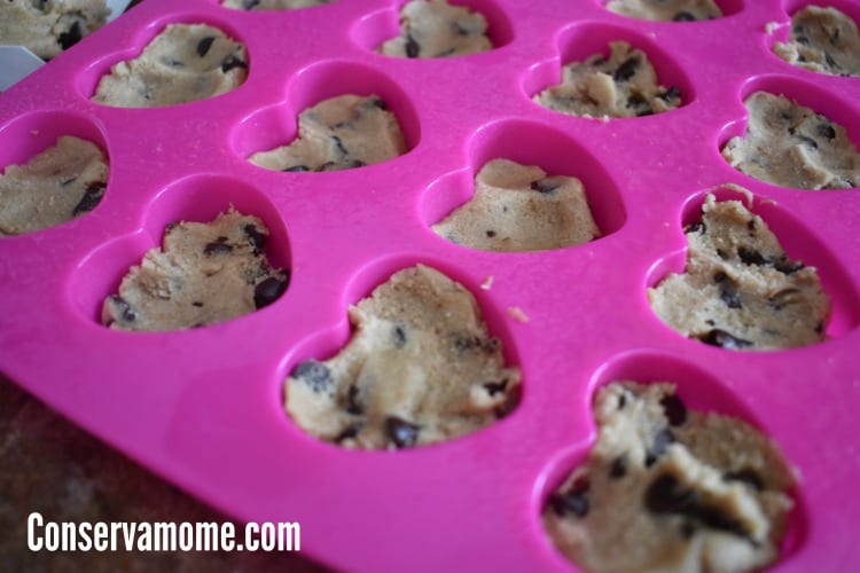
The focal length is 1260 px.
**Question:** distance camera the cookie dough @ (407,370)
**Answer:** 10.5 inches

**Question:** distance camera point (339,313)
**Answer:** 10.5 inches

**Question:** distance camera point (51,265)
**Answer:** 10.8 inches

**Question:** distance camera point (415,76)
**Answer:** 12.7 inches

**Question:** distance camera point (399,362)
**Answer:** 10.5 inches

